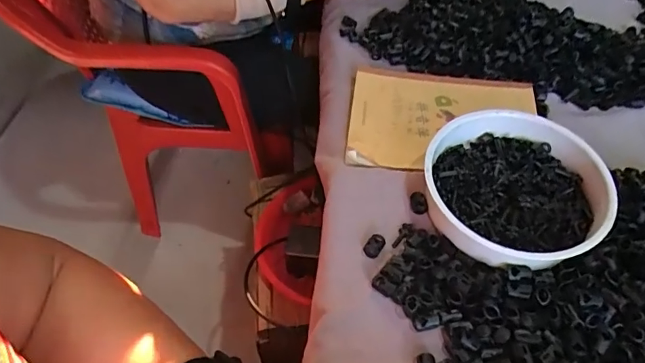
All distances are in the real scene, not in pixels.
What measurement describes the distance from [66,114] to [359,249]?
38.38 inches

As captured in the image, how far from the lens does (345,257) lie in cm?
39.9

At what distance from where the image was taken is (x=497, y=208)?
1.339ft

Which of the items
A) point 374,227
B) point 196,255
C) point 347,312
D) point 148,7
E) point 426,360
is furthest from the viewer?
point 196,255

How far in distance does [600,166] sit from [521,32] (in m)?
0.225

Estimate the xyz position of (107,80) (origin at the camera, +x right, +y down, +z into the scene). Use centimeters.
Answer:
(-34.1, -15.9, 77.0)

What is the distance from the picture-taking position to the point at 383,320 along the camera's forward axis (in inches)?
14.35

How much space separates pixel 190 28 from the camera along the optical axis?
652 mm

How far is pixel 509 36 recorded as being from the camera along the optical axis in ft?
1.832

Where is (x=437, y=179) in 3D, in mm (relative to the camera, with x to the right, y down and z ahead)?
(107, -1, 423)

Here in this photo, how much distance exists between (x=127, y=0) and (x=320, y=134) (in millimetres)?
340

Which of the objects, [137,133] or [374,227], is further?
[137,133]

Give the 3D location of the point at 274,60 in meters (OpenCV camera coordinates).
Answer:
(-0.079, -0.199, 0.786)

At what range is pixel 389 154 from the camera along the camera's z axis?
0.480m

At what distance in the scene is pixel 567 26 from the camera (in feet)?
1.844

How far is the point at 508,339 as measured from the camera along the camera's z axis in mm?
340

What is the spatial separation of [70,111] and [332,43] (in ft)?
2.579

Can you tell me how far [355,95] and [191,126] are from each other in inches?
14.27

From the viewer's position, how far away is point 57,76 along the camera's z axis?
1073mm

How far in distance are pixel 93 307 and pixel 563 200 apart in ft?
1.284

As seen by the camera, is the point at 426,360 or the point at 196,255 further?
the point at 196,255

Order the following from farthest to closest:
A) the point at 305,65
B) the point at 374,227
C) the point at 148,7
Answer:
1. the point at 305,65
2. the point at 148,7
3. the point at 374,227

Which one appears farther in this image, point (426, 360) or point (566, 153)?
point (566, 153)
